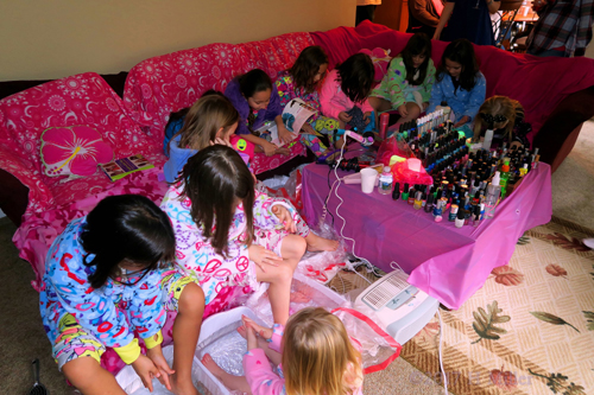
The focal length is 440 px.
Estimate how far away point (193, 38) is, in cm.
228.4
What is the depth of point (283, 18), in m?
2.70
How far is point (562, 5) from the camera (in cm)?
219.1
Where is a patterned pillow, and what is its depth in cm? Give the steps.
Pixel: (73, 151)
Edge pixels: (42, 151), (112, 150)
Size in the image = √((112 − 42)² + (151 − 150)²) = 70 px
True size ≈ 27.3 cm
Depth = focal length × true size / size in the image = 440 × 27.3 / 70 = 171.6 cm
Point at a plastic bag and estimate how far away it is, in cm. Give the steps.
Pixel: (368, 339)
Edge pixels: (342, 307), (389, 363)
Size in the image = √((389 − 342)² + (363 − 307)²) = 73 px
True size ≈ 21.3 cm
Depth = focal length × true size / size in the image = 440 × 21.3 / 73 = 128.4 cm
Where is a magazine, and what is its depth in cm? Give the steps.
Pixel: (289, 120)
Edge pixels: (263, 138), (310, 106)
Size in the image = √((310 − 263)² + (138 − 106)²) = 57 px
True size ≈ 27.0 cm
Depth = focal length × true size / size in the image = 440 × 27.0 / 57 = 208.4 cm
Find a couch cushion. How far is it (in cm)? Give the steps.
Pixel: (202, 74)
Edge pixels: (124, 100), (309, 36)
Size in the image = √((309 − 124)² + (100 − 36)²) = 196 px
True size ≈ 94.0 cm
Depth = focal length × true size / size in the image = 440 × 94.0 / 196 = 211.0 cm
